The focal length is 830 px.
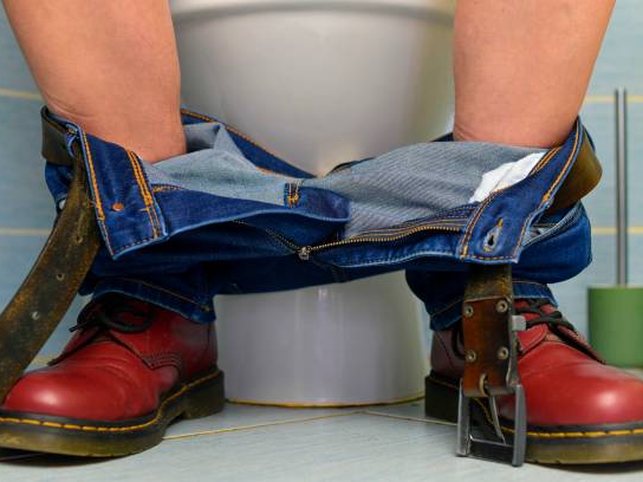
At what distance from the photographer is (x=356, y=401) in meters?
0.91

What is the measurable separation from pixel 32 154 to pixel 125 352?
2.26 feet

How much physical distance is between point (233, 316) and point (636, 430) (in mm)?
497

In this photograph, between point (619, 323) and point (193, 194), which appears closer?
point (193, 194)

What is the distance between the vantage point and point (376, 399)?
0.92 meters

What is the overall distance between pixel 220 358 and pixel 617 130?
0.79m

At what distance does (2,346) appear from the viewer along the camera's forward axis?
0.62 m

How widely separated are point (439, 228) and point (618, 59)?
3.23 feet

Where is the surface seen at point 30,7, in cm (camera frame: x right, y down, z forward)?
(-25, -20, 70)

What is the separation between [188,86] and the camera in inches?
36.9

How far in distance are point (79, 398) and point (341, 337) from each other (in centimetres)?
37

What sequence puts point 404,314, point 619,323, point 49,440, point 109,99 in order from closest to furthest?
point 49,440 → point 109,99 → point 404,314 → point 619,323

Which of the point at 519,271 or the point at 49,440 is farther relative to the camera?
the point at 519,271

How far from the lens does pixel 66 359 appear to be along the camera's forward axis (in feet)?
2.29

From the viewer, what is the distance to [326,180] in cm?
78

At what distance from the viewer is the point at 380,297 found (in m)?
0.95

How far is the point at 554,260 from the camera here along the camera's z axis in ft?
2.41

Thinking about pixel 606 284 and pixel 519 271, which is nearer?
pixel 519 271

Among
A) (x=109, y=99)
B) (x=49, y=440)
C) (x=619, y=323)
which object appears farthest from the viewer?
(x=619, y=323)

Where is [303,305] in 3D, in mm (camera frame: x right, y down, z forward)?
(-20, 72, 929)

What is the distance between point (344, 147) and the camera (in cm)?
91

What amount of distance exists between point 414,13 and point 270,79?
0.17 metres

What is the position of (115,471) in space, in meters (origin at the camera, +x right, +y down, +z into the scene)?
(-0.15, 0.17, 0.61)
